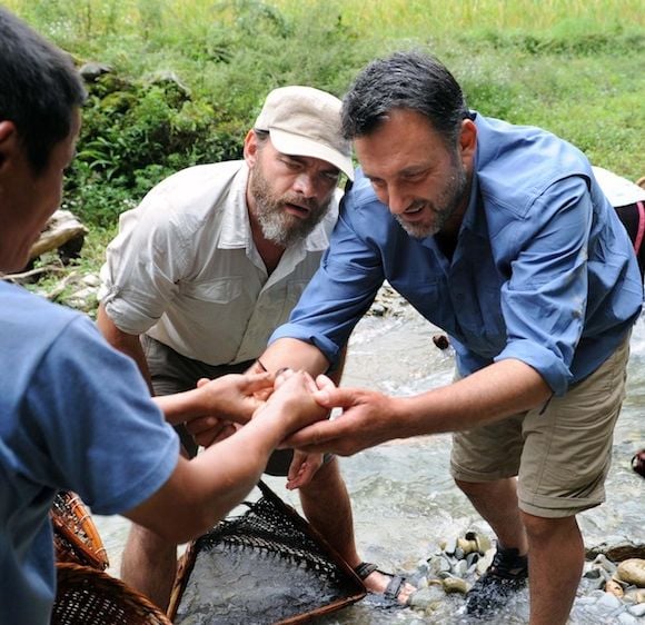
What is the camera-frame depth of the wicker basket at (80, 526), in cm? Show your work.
Opposite edges: (72, 492), (81, 565)
Actual size across the view ≈ 23.5 cm
Size in pixels = √((81 - 72)² + (565 - 492)²) = 74 px
Focal length ≈ 920 px
Depth = focal length · actual size / size in pixels = 920 · 23.5 / 74 = 292.2 cm
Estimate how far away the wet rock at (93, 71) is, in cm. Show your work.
Opposite edges: (78, 71), (112, 71)
Actual size across the view ≈ 36.4 cm
Size in pixels = 112 - 78 = 34 px
Depth = focal length · actual size / size in pixels = 920 · 36.4 / 34 = 984.9 cm
